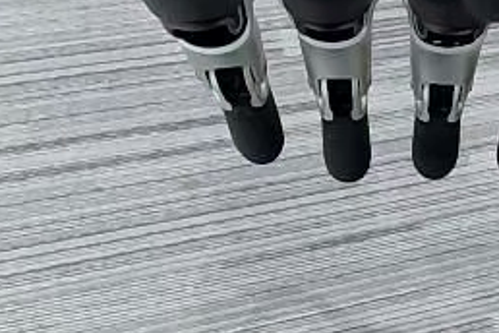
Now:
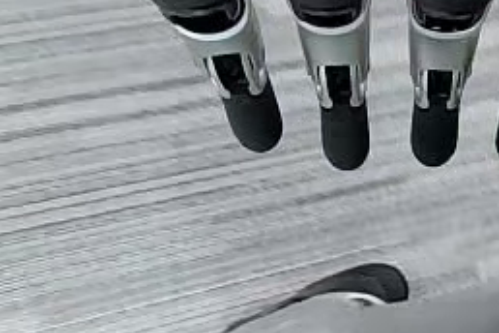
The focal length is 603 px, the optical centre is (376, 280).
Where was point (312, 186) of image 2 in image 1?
[324, 231]
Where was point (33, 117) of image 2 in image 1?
[49, 155]
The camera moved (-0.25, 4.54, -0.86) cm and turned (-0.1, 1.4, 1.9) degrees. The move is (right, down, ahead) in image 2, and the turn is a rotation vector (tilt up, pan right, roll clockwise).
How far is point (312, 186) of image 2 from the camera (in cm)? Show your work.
In image 1: (324, 231)
Lens distortion: small
Without the rotation = (324, 231) rotated by (0.1, -1.4, -1.9) degrees = (307, 232)
Shift in y = 232 - 186 = 46 px
Pixels from centre = 232 - 280 = -48 px
Depth = (focal length · move down - pixels from centre · move ahead) / shift = (603 · 4.54 - (-48) · (-0.86)) / 46 = (2737.62 - 41.28) / 46 = 2696.34 / 46 = 58.6 cm
